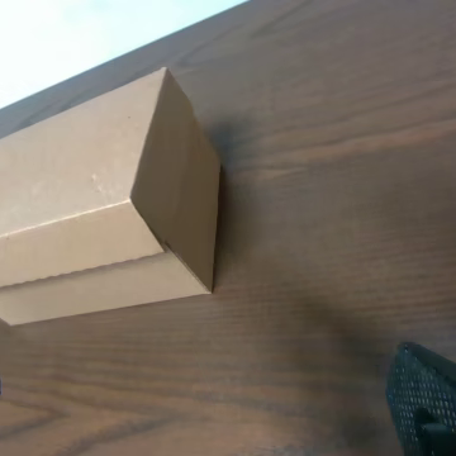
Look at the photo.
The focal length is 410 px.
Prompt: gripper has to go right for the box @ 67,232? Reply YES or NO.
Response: NO

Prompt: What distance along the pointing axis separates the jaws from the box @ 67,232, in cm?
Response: roughly 13.3 centimeters

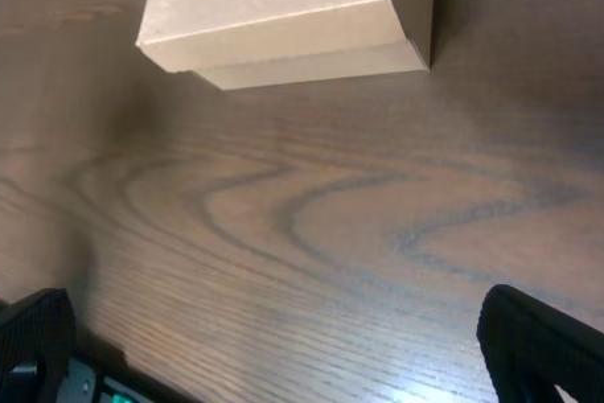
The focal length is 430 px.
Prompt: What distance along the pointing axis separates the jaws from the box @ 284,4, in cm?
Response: roughly 20.0 centimeters

